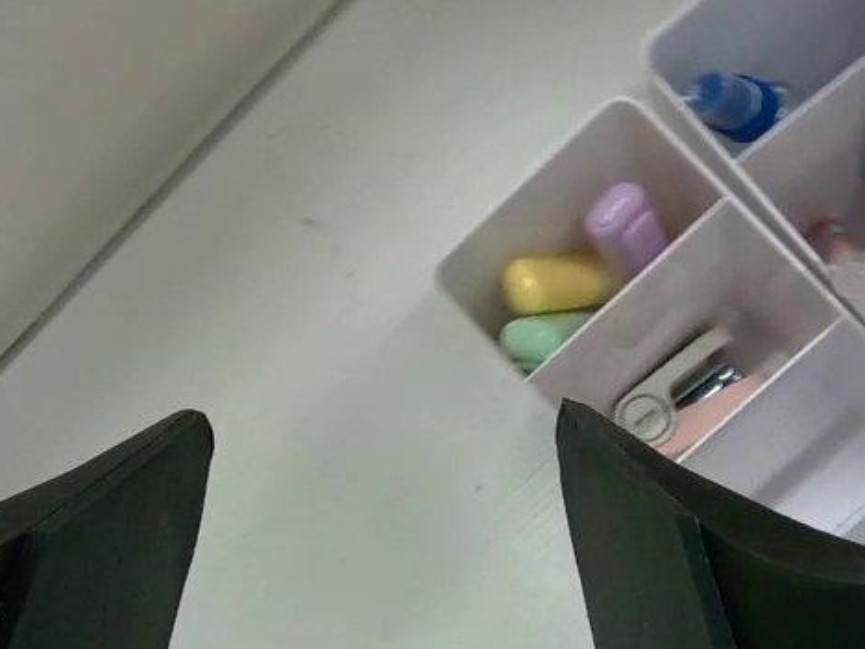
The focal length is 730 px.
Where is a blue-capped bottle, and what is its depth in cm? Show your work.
Location: (740, 106)
Opposite edges: (727, 138), (743, 75)
Span in the image = √((743 - 727)² + (138 - 75)²) = 65 px
Physical span ≈ 2.2 cm
Distance from the camera = focal length · physical span / span in the image = 730 · 2.2 / 65 = 24.7 cm
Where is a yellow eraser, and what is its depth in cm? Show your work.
Location: (542, 285)
Opposite edges: (558, 255), (563, 309)
Span in the image = √((563 - 558)² + (309 - 255)²) = 54 px
Physical span ≈ 2.1 cm
Distance from the camera = focal length · physical span / span in the image = 730 · 2.1 / 54 = 28.4 cm
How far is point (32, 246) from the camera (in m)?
0.536
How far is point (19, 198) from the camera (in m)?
0.504
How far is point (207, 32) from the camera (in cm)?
50.4
